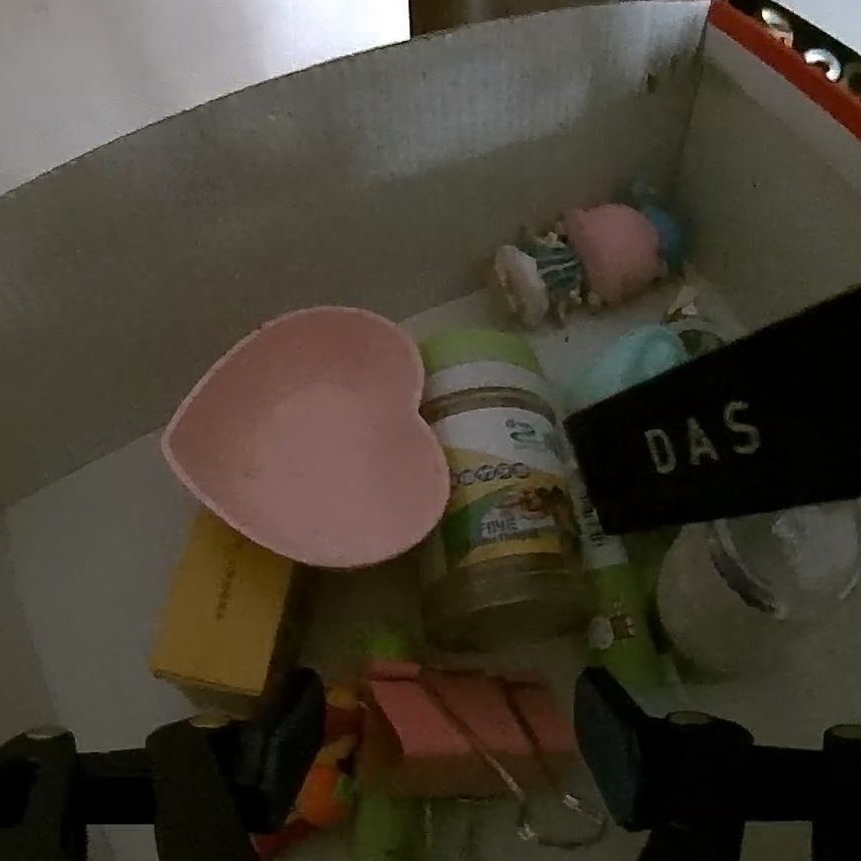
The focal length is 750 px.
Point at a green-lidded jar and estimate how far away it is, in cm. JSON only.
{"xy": [499, 480], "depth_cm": 18.1}
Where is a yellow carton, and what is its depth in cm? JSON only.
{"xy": [225, 610], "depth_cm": 17.8}
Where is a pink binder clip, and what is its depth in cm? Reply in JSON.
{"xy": [459, 725], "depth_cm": 16.6}
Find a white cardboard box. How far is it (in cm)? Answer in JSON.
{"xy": [260, 241], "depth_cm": 19.8}
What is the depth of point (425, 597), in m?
0.18
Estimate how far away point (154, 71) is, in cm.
81.3
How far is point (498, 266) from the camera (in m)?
0.25
